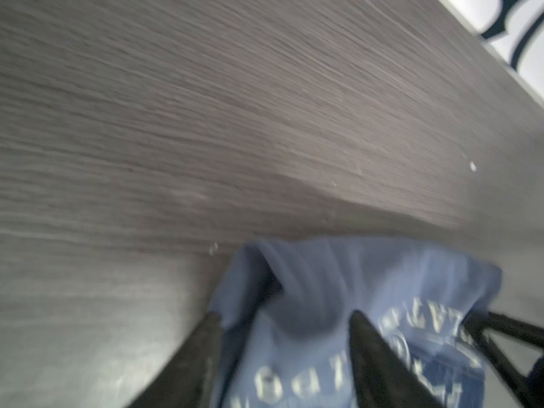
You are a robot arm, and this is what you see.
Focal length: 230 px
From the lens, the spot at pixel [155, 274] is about twelve centimetres away.
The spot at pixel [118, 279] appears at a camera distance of eleven centimetres.
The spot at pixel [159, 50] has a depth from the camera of eleven centimetres.
